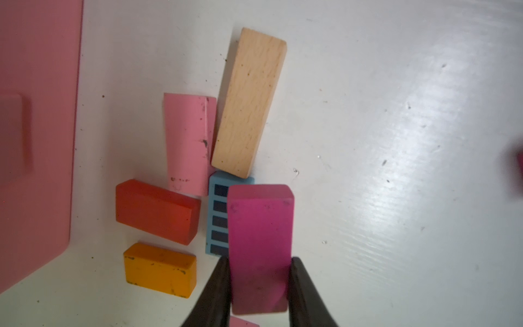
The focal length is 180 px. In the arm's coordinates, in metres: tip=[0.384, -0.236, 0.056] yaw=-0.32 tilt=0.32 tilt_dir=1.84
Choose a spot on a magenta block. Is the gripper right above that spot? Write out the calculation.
Magenta block: pixel (260, 226)
Where the gripper would land: (261, 265)
Offset right in the image ≈ 0.003 m
Offset up in the image ≈ 0.030 m
Image right, in the arm's axes = (cos(yaw), sin(yaw)) = (cos(-0.32), sin(-0.32)) = (0.949, -0.315)
Image up, in the arm's axes = (-sin(yaw), cos(yaw)) = (0.315, 0.949)
Move = offset right · image right + offset up · image up = 0.003 · (0.949, -0.315) + 0.030 · (0.315, 0.949) = (0.012, 0.028) m
New position = tip + move = (0.384, -0.236) + (0.012, 0.028) = (0.396, -0.208) m
Length of the move = √(0.012² + 0.028²) = 0.030 m
Lined up (within 0.02 m)? 0.030 ≥ 0.02, so no
